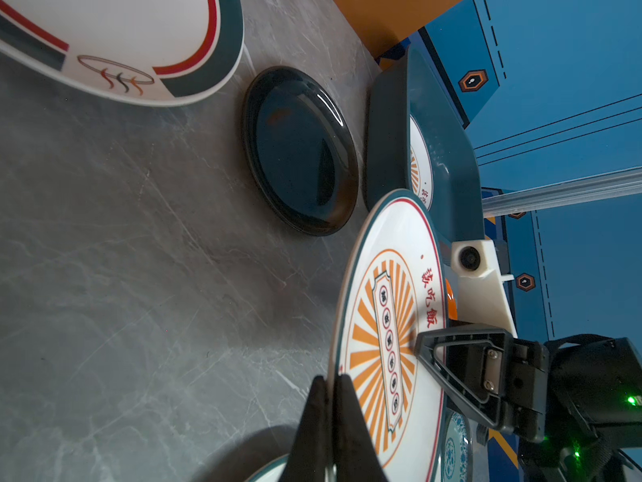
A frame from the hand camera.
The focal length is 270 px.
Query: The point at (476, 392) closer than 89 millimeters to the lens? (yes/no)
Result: no
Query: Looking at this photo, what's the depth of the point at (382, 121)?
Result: 13.7 inches
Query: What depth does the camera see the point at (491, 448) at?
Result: 26.0 inches
